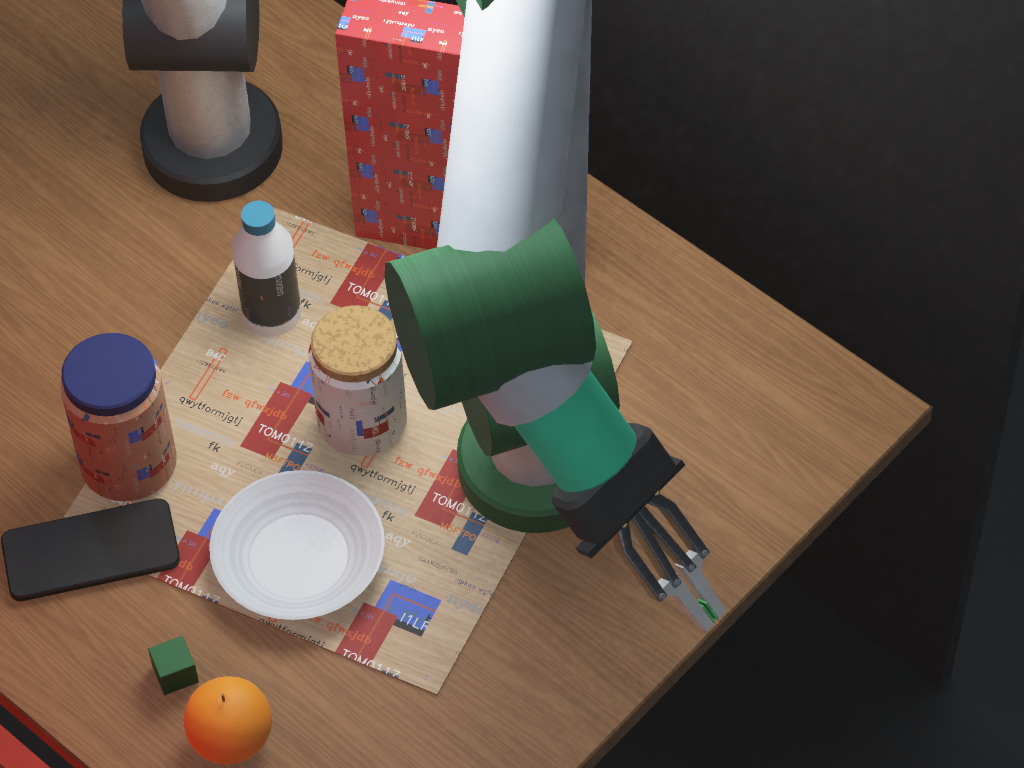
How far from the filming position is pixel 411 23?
2613 millimetres

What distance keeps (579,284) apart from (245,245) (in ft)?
2.409

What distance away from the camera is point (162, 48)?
2.716 metres

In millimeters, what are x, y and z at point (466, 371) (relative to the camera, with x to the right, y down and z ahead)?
(-31, -8, 2012)

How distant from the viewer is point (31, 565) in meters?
2.633

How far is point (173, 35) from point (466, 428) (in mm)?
446

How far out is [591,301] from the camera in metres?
2.800

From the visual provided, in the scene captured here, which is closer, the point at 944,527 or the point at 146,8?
the point at 146,8

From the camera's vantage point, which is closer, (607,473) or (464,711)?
(607,473)

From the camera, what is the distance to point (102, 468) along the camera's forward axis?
2632 mm

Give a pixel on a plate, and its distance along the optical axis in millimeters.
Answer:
(297,545), 2645 millimeters

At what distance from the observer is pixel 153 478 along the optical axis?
8.726 ft

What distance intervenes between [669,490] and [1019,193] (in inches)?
16.03

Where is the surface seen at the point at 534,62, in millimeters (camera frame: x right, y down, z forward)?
(15, -220, 2038)

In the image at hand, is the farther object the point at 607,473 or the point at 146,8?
the point at 146,8

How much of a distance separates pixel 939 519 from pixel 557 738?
689 mm

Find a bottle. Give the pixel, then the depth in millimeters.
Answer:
(266, 272), 2699 millimeters

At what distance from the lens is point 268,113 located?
289.3 cm

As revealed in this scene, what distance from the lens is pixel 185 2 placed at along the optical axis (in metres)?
2.633
